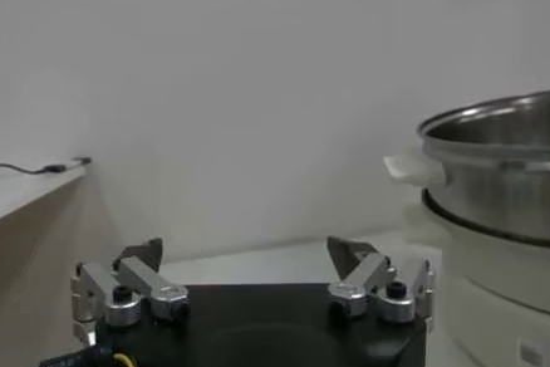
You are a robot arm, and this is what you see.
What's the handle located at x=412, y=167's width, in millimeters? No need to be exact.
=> 49 mm.
